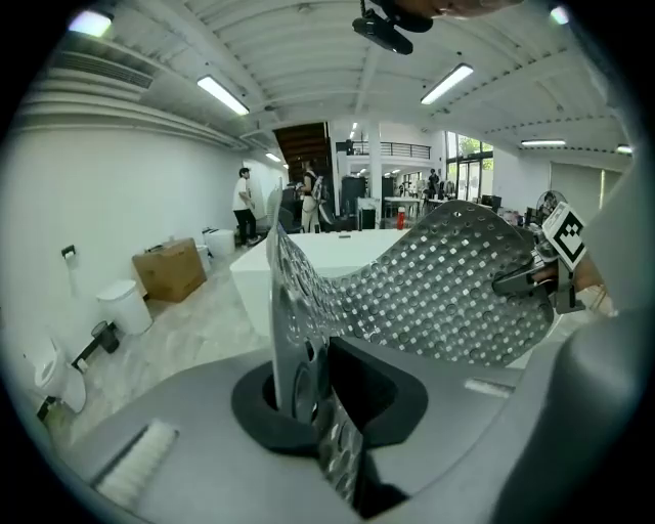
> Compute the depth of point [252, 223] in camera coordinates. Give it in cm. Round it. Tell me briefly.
Relative to the camera, point [252, 223] sits at a depth of 307 cm.
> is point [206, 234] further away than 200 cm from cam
yes
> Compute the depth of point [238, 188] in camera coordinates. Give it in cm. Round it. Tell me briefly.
Relative to the camera, point [238, 188] sits at a depth of 260 cm.
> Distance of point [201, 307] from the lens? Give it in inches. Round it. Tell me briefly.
The range from the camera to point [201, 307] is 52 in.
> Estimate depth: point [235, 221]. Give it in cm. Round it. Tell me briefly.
From where the picture was taken, point [235, 221] is about 366 cm away.
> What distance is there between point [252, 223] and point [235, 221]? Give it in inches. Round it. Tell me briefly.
As the crow flies, point [252, 223] to point [235, 221] is 40 in.
